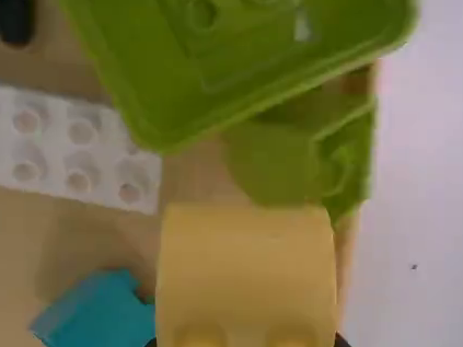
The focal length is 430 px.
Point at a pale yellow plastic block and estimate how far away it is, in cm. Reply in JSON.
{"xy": [247, 311], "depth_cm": 7.3}
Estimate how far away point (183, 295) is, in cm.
7.3
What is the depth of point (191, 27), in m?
0.100
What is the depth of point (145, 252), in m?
0.157
